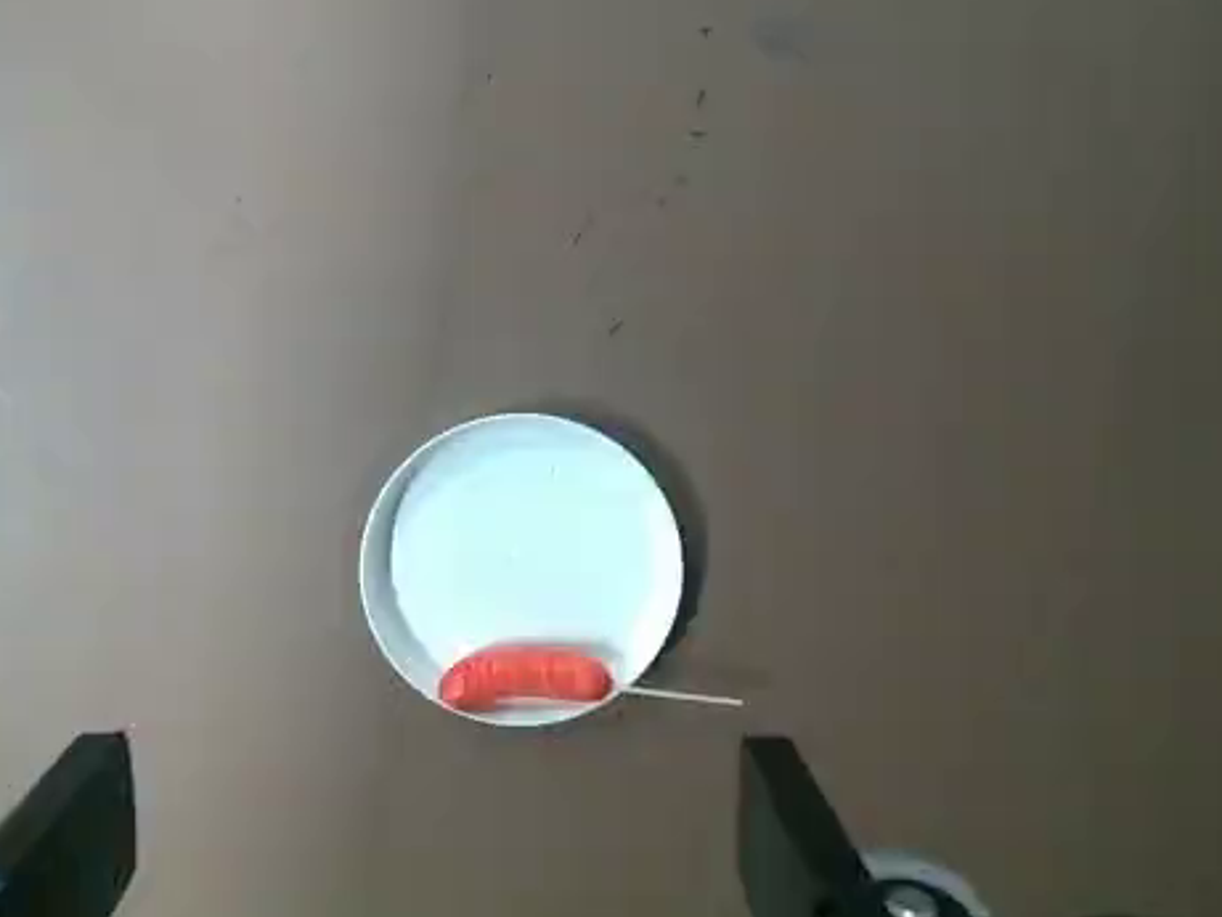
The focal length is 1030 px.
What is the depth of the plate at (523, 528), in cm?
58.9
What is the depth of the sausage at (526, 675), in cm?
58.6
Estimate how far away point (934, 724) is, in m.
0.613
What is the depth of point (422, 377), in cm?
59.0
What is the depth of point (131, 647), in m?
0.609
